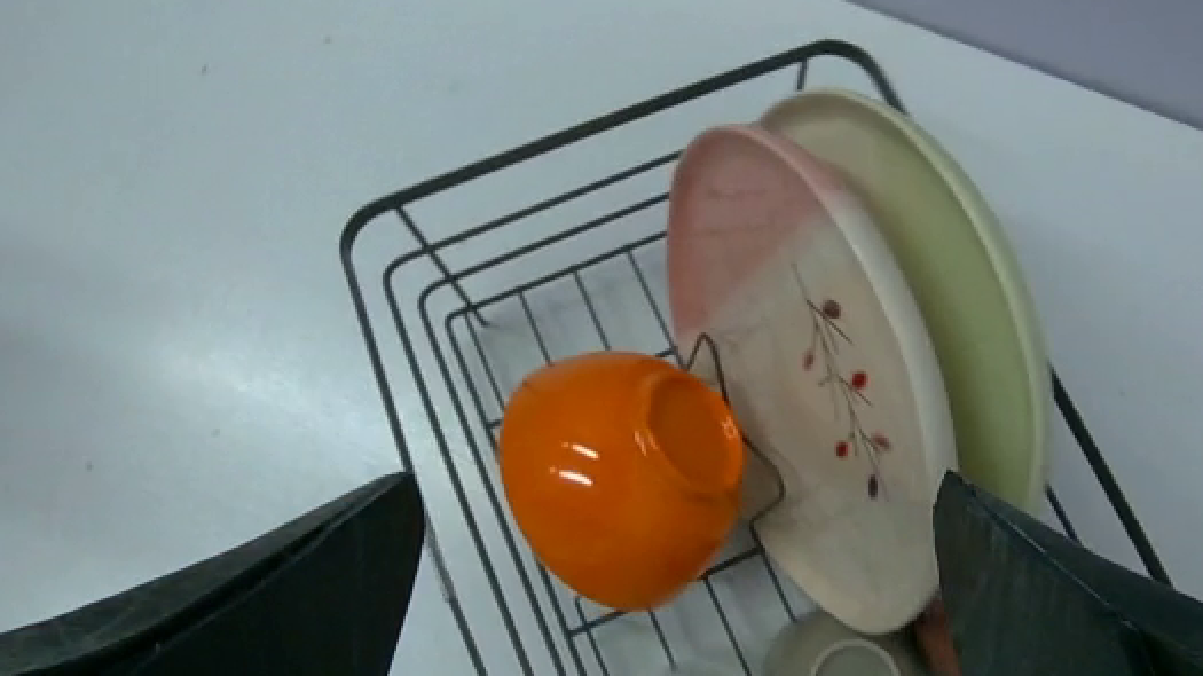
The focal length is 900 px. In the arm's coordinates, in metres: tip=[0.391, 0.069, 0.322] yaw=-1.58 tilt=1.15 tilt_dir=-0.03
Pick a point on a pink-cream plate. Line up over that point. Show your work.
Pink-cream plate: at (782, 266)
Going straight down, the gripper lands at: (678, 582)
Error right in the picture: about 0.038 m
Error up in the picture: about 0.112 m
Picture right, in the arm's axes = (cos(yaw), sin(yaw)) = (cos(-1.58), sin(-1.58)) = (-0.009, -1.000)
Picture up, in the arm's axes = (-sin(yaw), cos(yaw)) = (1.000, -0.009)
Move = error right * picture right + error up * picture up = 0.038 * (-0.009, -1.000) + 0.112 * (1.000, -0.009) = (0.112, -0.039) m
Target = tip + move = (0.391, 0.069) + (0.112, -0.039) = (0.503, 0.030) m
Distance to move = sqrt(0.112^2 + (-0.039)^2) = 0.119 m
Already lined up (within 0.02 m)? 0.119 >= 0.02, so no
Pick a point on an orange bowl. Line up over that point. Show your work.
Orange bowl: at (619, 447)
Going straight down, the gripper lands at: (678, 582)
Error right in the picture: about -0.022 m
Error up in the picture: about 0.050 m
Picture right, in the arm's axes = (cos(yaw), sin(yaw)) = (cos(-1.58), sin(-1.58)) = (-0.009, -1.000)
Picture up, in the arm's axes = (-sin(yaw), cos(yaw)) = (1.000, -0.009)
Move = error right * picture right + error up * picture up = -0.022 * (-0.009, -1.000) + 0.050 * (1.000, -0.009) = (0.050, 0.022) m
Target = tip + move = (0.391, 0.069) + (0.050, 0.022) = (0.441, 0.091) m
Distance to move = sqrt(0.050^2 + 0.022^2) = 0.055 m
Already lined up (within 0.02 m)? 0.055 >= 0.02, so no
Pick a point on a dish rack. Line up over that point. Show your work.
Dish rack: at (512, 264)
Going straight down, the gripper lands at: (678, 582)
Error right in the picture: about -0.093 m
Error up in the picture: about 0.174 m
Picture right, in the arm's axes = (cos(yaw), sin(yaw)) = (cos(-1.58), sin(-1.58)) = (-0.009, -1.000)
Picture up, in the arm's axes = (-sin(yaw), cos(yaw)) = (1.000, -0.009)
Move = error right * picture right + error up * picture up = -0.093 * (-0.009, -1.000) + 0.174 * (1.000, -0.009) = (0.175, 0.091) m
Target = tip + move = (0.391, 0.069) + (0.175, 0.091) = (0.566, 0.160) m
Distance to move = sqrt(0.175^2 + 0.091^2) = 0.197 m
Already lined up (within 0.02 m)? 0.197 >= 0.02, so no
